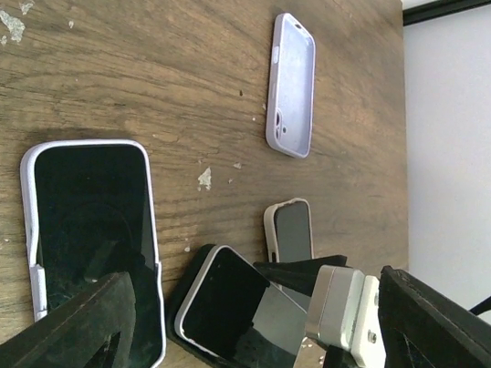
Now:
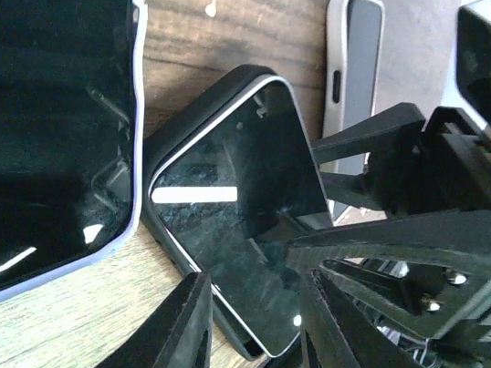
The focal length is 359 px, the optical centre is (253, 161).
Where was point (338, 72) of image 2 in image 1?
[273, 253]
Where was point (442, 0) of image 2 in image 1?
[381, 159]
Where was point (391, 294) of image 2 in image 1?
out of view
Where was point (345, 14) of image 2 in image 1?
[273, 219]
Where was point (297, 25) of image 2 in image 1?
[242, 234]
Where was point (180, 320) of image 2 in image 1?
on the gripper
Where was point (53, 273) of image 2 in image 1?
out of view
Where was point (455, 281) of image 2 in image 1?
out of view
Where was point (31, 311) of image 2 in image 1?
out of view
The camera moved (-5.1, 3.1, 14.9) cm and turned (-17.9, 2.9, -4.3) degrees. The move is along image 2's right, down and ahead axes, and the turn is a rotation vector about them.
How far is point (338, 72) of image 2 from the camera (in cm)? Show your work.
Match in image 1: (273, 253)
Lens distortion: small
Corrected for the turn = (273, 253) rotated by (17.9, -2.9, 4.3) degrees = (252, 139)
Shift in x = 252 - 338 = -86 px
Pixels from centre = 252 - 253 = -1 px
Depth = (focal length * move right - pixels from centre * move ahead) / shift = (359 * (-5.1) - (-1) * 14.9) / (-86) = (-1830.9 - (-14.9)) / (-86) = -1816 / (-86) = 21.1 cm
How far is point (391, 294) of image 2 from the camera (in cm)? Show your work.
Match in image 1: out of view, so can't triangulate
Depth by eye: about 15.5 cm
